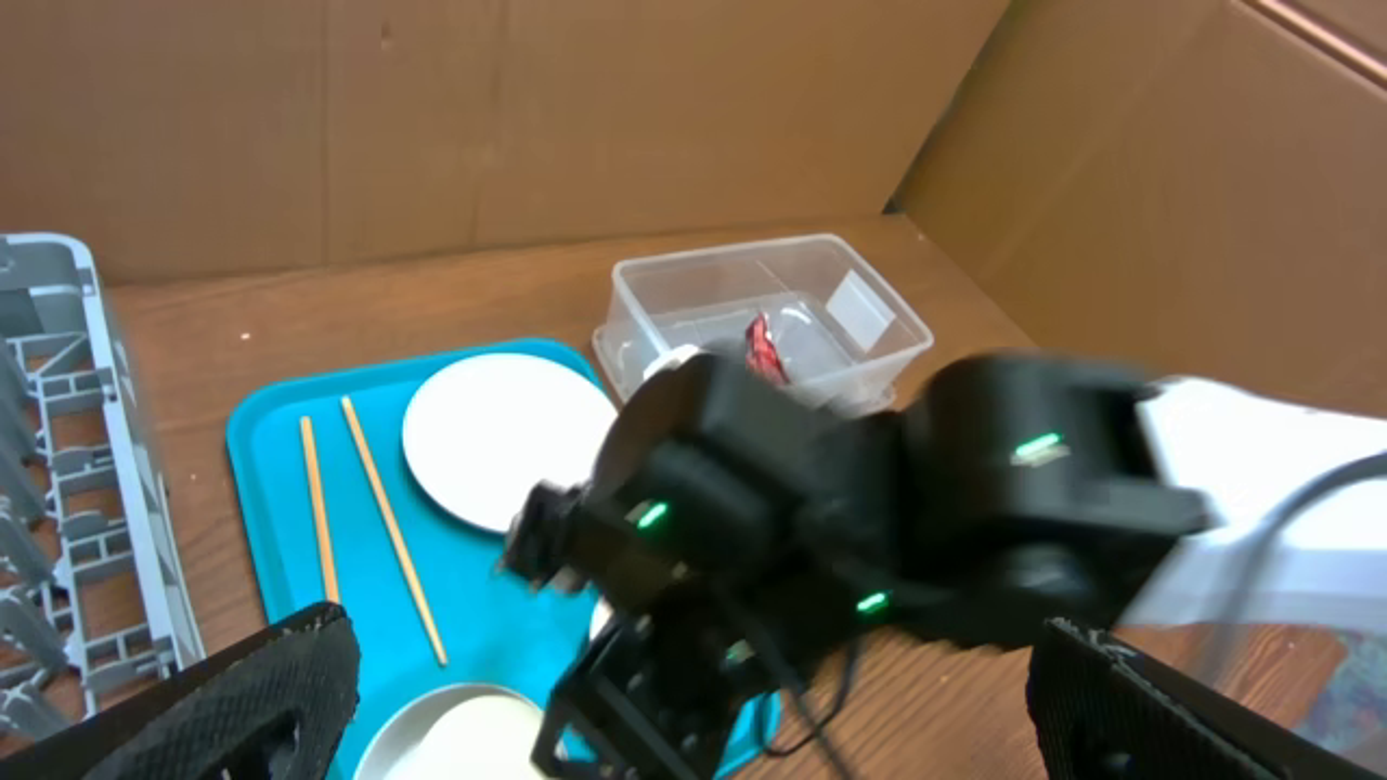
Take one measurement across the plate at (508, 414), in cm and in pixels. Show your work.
Real size ~ 17.7 cm
Opposite edges: (419, 484), (586, 379)
Size in pixels = sqrt((586 - 419)**2 + (484 - 379)**2) = 197 px
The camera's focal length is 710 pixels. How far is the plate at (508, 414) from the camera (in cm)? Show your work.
Depth = focal length * real size / size in pixels = 710 * 17.7 / 197 = 63.8 cm
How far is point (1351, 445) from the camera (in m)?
0.206
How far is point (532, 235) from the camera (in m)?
0.787
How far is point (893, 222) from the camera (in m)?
1.128
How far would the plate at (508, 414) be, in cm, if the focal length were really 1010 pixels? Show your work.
Depth = focal length * real size / size in pixels = 1010 * 17.7 / 197 = 90.7 cm
